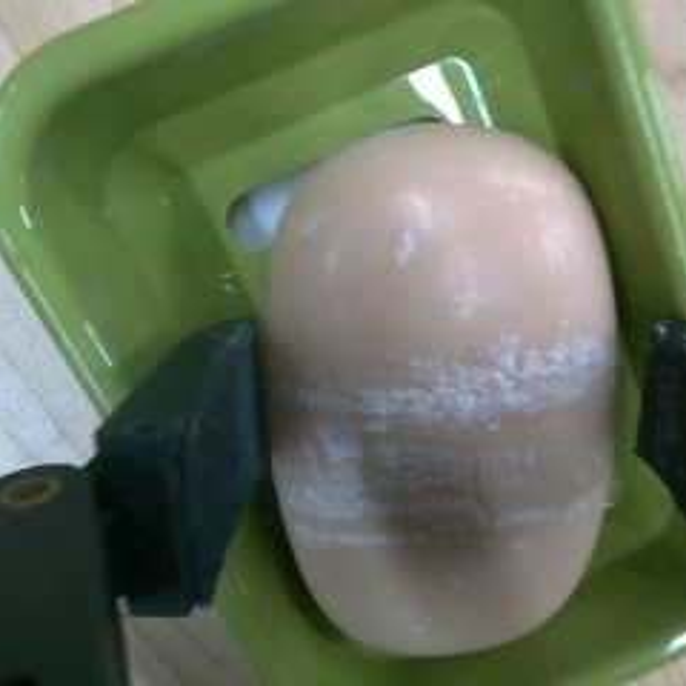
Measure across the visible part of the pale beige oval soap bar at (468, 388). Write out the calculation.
Physical size ≈ 4.8 cm
Endpoints: (270, 388), (613, 388)
Apparent size = 613 - 270 = 343 px
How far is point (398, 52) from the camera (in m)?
0.10
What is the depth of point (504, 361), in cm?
8.0
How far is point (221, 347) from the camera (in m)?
0.08
